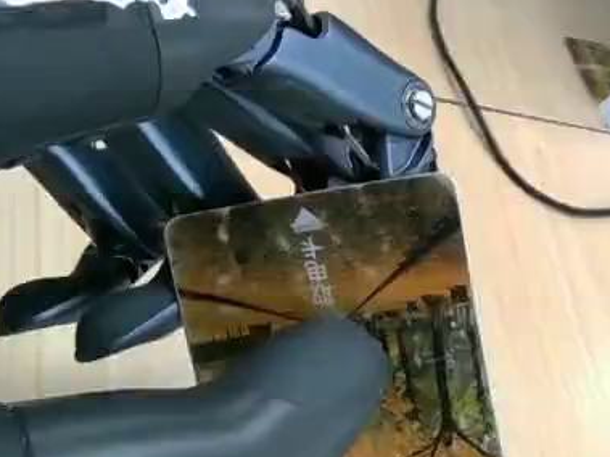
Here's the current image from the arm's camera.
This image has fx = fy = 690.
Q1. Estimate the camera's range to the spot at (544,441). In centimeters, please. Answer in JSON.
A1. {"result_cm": 29.6}

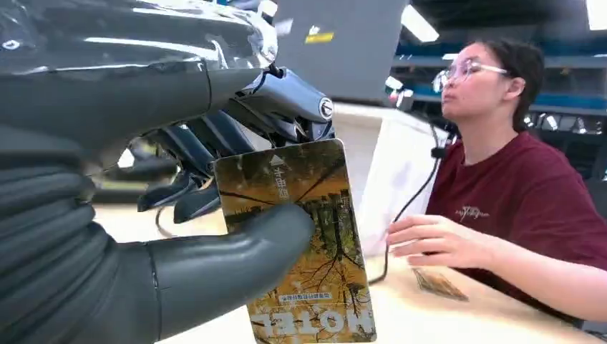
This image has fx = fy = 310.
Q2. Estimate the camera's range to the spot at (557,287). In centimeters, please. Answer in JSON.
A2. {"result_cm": 38.5}

